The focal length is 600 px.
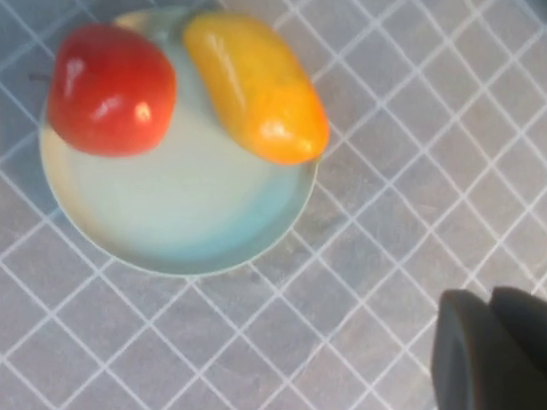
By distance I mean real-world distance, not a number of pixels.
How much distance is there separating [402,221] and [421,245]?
0.02 metres

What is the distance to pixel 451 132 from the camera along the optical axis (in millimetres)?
475

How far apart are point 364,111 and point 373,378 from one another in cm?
19.8

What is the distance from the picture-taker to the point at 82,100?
0.35 metres

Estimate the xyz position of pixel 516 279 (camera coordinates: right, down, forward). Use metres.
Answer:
(0.187, 0.057, 0.467)

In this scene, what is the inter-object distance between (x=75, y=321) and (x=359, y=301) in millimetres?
196

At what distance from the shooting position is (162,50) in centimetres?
41.9

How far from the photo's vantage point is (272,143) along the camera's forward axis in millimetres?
390

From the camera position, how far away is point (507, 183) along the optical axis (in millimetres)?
479

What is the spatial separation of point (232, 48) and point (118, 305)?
7.18 inches

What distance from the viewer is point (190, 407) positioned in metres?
0.39

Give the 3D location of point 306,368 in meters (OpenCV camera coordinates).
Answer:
(0.023, 0.114, 0.414)

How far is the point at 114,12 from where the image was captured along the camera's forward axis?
1.387 ft

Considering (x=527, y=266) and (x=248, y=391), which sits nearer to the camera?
(x=248, y=391)

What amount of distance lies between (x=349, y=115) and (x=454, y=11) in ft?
0.42

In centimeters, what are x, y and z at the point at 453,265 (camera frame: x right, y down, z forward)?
(13.5, 4.6, 45.5)

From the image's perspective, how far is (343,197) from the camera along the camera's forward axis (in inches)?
17.47

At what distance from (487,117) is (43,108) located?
0.33 meters

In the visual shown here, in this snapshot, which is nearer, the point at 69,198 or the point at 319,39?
the point at 69,198

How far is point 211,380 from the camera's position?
0.40 metres
